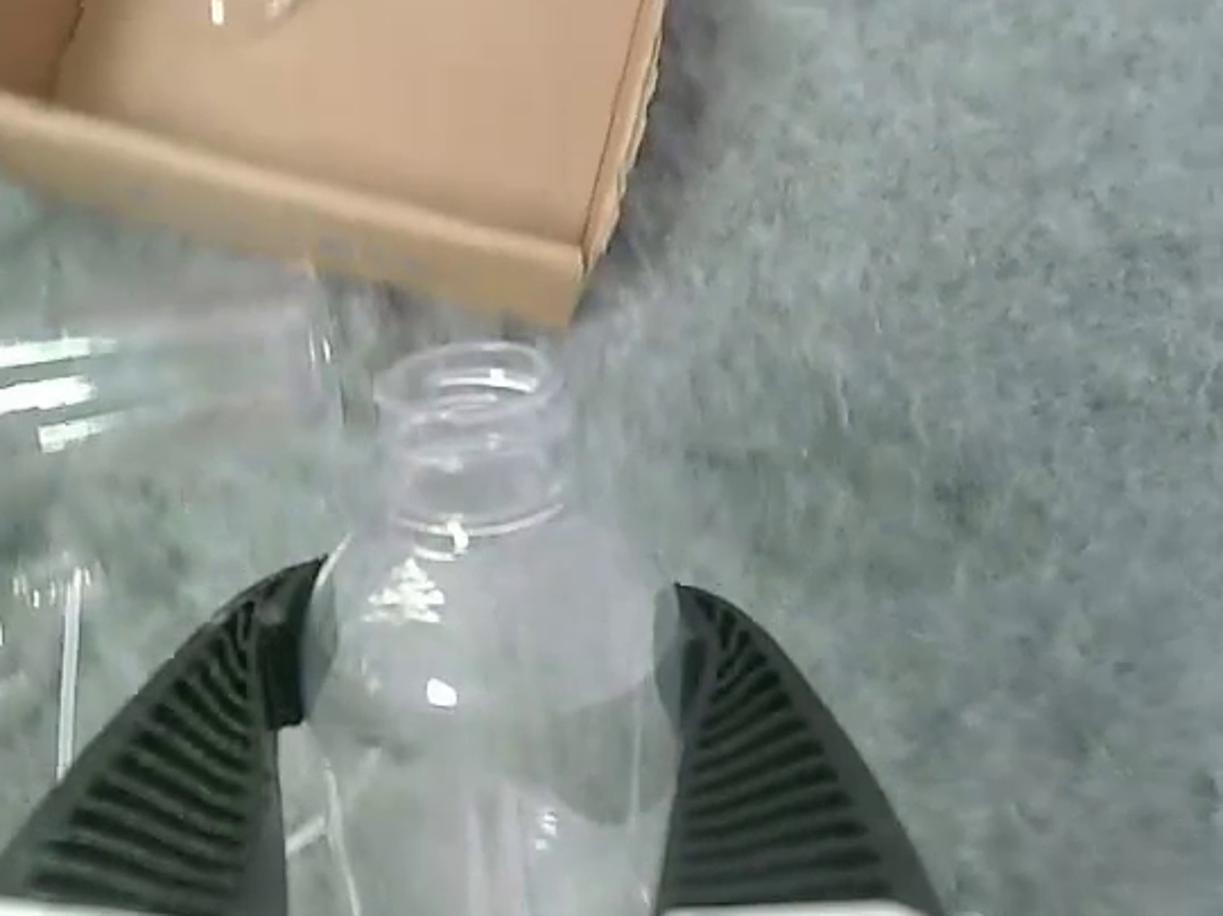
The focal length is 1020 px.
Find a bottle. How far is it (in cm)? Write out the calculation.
Pixel: (491, 634)
Opposite edges: (304, 662), (674, 662)
Apparent size = 674 - 304 = 370 px
True size ≈ 4.4 cm
Distance = focal length × true size / apparent size = 1020 × 4.4 / 370 = 12.1 cm
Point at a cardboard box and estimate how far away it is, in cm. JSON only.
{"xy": [426, 134], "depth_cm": 28.2}
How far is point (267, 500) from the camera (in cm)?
26.4
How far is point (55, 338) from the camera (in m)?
0.272
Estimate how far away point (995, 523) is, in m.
0.261
